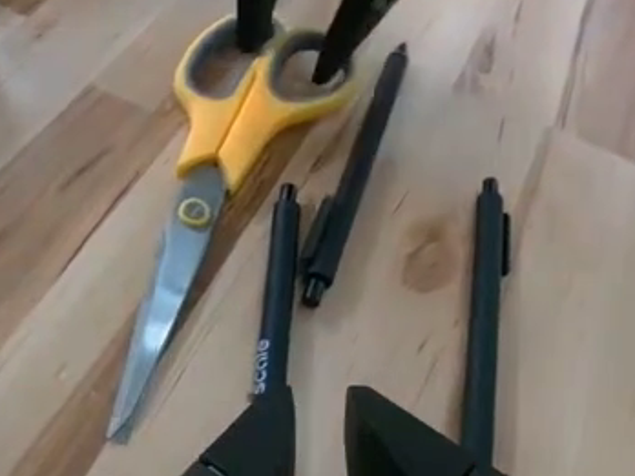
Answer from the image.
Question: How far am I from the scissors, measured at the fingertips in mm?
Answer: roughly 153 mm

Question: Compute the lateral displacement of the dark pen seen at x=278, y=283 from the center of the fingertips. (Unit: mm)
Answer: 10 mm left

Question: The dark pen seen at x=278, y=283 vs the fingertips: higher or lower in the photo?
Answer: higher

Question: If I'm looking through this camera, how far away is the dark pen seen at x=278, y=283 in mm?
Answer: roughly 201 mm

